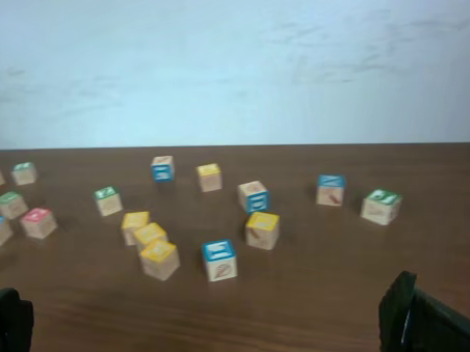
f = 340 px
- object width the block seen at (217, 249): 3.2 centimetres.
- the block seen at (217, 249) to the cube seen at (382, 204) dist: 21.6 centimetres.
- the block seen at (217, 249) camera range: 37.2 centimetres.
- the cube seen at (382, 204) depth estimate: 41.4 centimetres.
